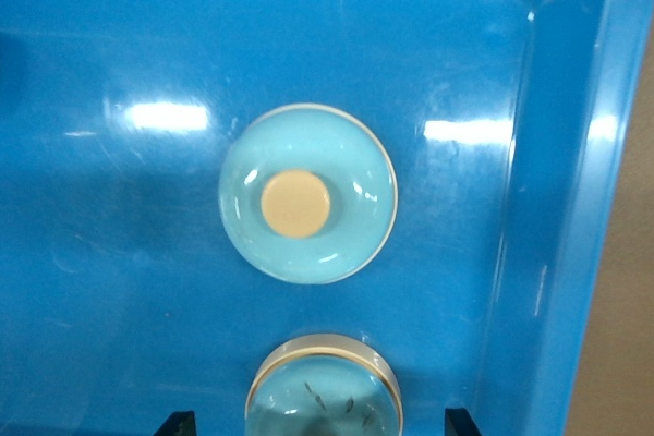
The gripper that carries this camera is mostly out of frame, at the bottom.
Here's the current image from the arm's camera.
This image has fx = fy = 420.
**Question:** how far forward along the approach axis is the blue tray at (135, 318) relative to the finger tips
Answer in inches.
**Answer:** 0.7in

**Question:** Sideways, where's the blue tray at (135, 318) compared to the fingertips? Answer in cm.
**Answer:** left by 7.9cm

